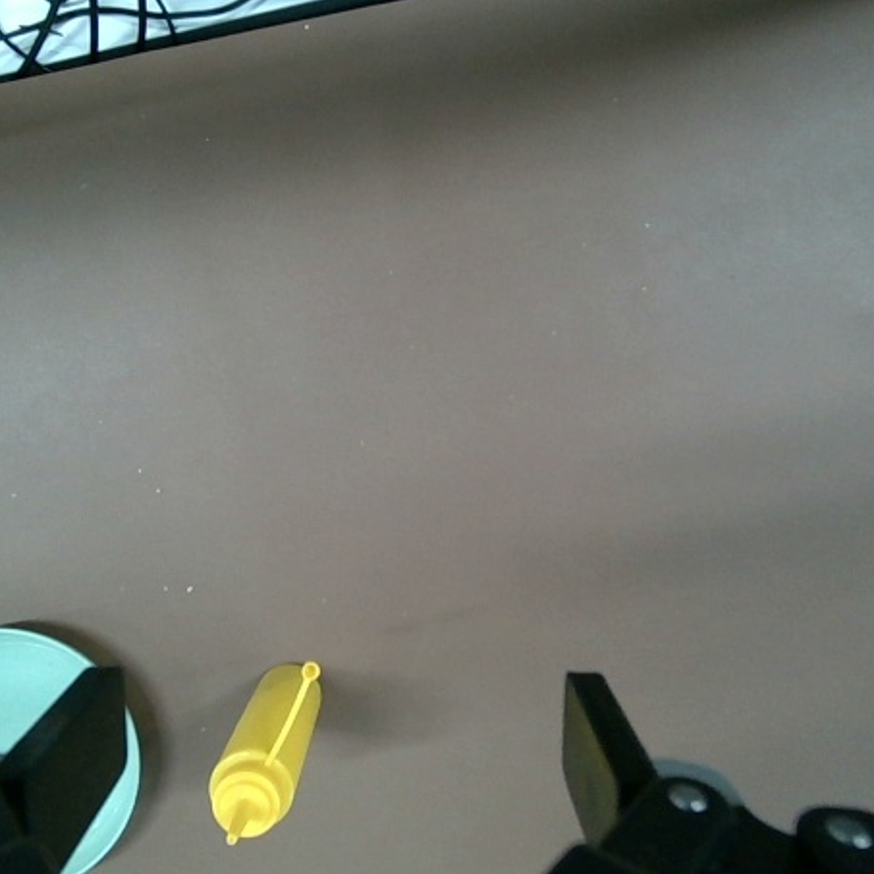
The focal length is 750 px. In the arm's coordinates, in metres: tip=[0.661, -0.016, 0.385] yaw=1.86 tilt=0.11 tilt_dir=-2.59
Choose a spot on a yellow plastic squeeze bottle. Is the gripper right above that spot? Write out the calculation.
Yellow plastic squeeze bottle: pixel (253, 780)
Spot straight below the gripper: (398, 494)
Gap right in the picture ≈ -0.077 m
Gap up in the picture ≈ -0.141 m
Picture right, in the arm's axes = (cos(yaw), sin(yaw)) = (cos(1.86), sin(1.86)) = (-0.285, 0.958)
Picture up, in the arm's axes = (-sin(yaw), cos(yaw)) = (-0.958, -0.285)
Move = gap right × picture right + gap up × picture up = -0.077 × (-0.285, 0.958) + (-0.141) × (-0.958, -0.285) = (0.157, -0.034) m
Goal = tip + move = (0.661, -0.016) + (0.157, -0.034) = (0.818, -0.050) m
Distance to move = √(0.157² + (-0.034)²) = 0.161 m
Lined up (within 0.02 m)? 0.161 ≥ 0.02, so no
